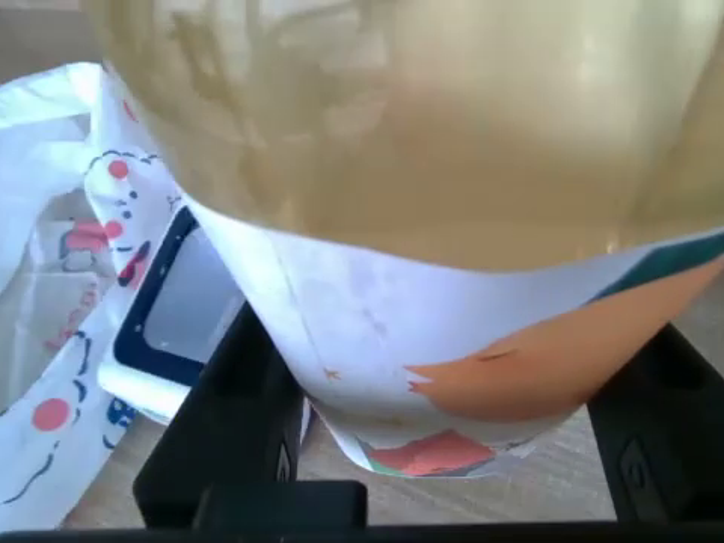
[request] depth check: pixel 91,427 beyond pixel 522,483? Write 1 for yes and 0 for no.
[reply] 1
[request] Measured from the camera, is pixel 9,214 farther than pixel 71,486? Write 1 for yes and 0 for no.
[reply] 1
[request] How far back from the lens is pixel 153,361?
[reply] Approx. 22.7 centimeters
[request] Tell me how far into the scene pixel 233,397 sits, measured from the camera.
[reply] Approx. 8.3 centimeters
[request] So how far away from us is pixel 50,291 in this picture?
[reply] Approx. 34.7 centimeters
[request] What's the 3D distance pixel 233,397 to pixel 153,361?
[reply] Approx. 16.3 centimeters
